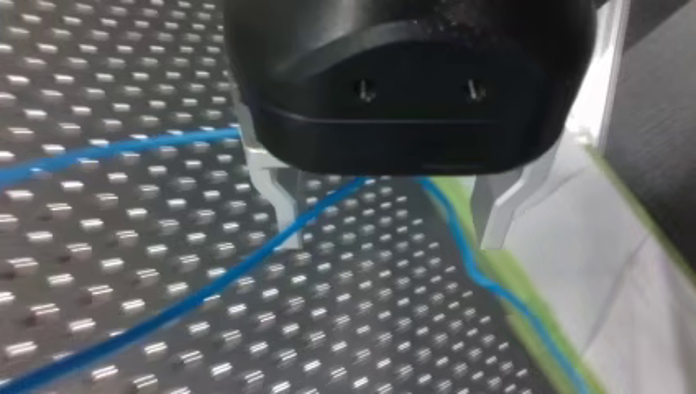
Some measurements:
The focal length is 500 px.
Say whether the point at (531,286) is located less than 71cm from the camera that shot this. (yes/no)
Yes

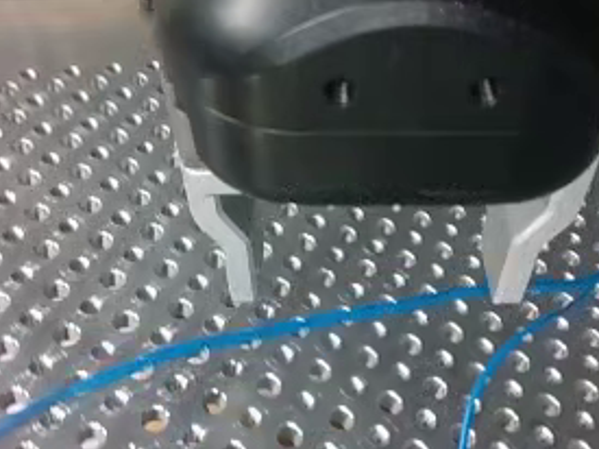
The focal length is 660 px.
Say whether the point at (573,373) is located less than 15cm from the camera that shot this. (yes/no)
No

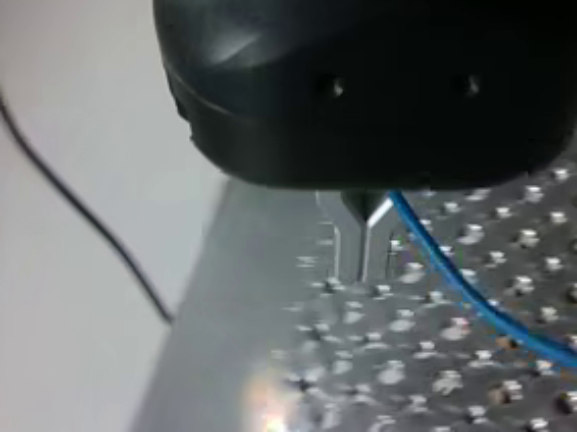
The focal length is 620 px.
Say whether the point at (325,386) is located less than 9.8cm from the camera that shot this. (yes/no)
No

